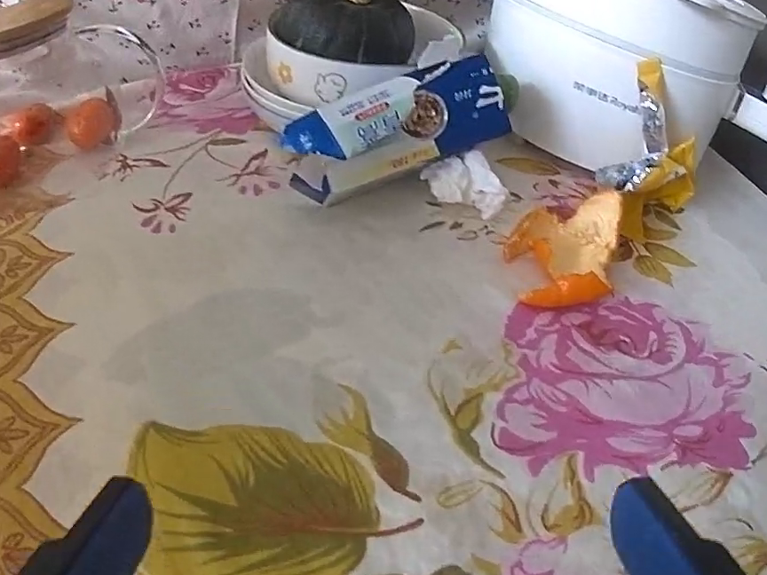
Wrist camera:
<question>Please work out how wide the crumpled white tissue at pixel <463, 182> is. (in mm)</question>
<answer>Roughly 37 mm.</answer>
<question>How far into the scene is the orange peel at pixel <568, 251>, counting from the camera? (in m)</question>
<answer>About 0.306 m from the camera.</answer>
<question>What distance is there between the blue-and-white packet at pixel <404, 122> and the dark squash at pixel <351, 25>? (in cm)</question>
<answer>Straight line: 9.0 cm.</answer>
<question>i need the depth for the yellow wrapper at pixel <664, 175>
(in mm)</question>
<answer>Depth: 321 mm.</answer>
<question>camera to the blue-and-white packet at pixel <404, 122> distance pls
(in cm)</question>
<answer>The camera is 30.1 cm from the blue-and-white packet at pixel <404, 122>.</answer>
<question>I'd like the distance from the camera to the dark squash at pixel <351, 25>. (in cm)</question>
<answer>It's about 32.1 cm away.</answer>
